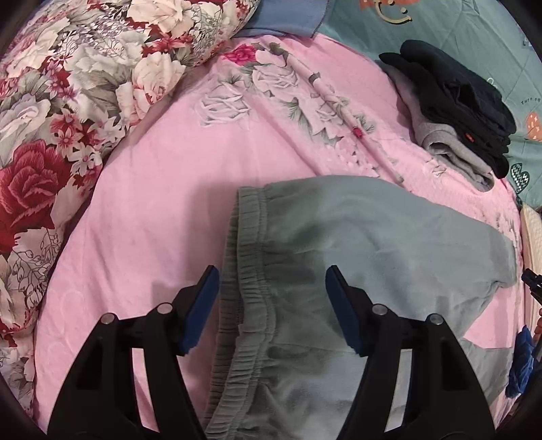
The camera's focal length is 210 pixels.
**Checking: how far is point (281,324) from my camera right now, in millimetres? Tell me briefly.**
Relative to the camera, point (281,324) sits at a depth of 114 millimetres.

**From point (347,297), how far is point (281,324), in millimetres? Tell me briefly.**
Measured point to point, point (347,297) and point (281,324) are 50 millimetres apart.

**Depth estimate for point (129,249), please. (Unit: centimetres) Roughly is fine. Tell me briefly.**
From where the picture was taken, point (129,249) is about 12 centimetres away.

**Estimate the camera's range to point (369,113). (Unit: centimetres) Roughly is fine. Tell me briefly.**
From the lens, point (369,113) is about 23 centimetres away.

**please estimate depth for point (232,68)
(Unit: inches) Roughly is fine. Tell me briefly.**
Looking through the camera, point (232,68) is about 8 inches away.

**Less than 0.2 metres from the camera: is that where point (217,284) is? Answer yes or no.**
Yes.

